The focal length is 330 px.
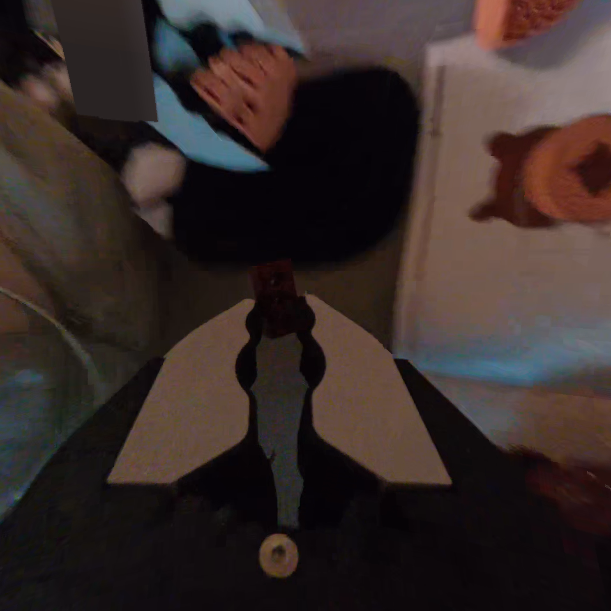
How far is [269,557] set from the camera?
4.8 centimetres

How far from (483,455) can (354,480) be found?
0.091 feet

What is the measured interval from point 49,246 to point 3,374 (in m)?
0.08

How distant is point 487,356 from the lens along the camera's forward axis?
147 millimetres

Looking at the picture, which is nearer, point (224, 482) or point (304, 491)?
point (224, 482)

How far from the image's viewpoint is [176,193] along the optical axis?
267 millimetres

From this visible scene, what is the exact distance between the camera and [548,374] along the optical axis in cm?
13.9

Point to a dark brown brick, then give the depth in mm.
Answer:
(273,300), 138 mm

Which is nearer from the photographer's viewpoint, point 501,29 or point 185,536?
point 185,536

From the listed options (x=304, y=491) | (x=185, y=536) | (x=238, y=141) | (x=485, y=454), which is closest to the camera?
(x=185, y=536)

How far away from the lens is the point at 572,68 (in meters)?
0.18

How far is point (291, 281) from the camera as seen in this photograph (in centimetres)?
14.1

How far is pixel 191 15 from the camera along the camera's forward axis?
184mm

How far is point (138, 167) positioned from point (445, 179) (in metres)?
0.27

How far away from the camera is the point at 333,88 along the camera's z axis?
0.742 ft

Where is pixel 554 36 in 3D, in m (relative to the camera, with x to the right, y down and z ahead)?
(0.123, -0.134, 0.187)

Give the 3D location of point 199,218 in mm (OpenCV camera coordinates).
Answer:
(-81, -64, 248)

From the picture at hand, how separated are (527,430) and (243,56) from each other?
223mm
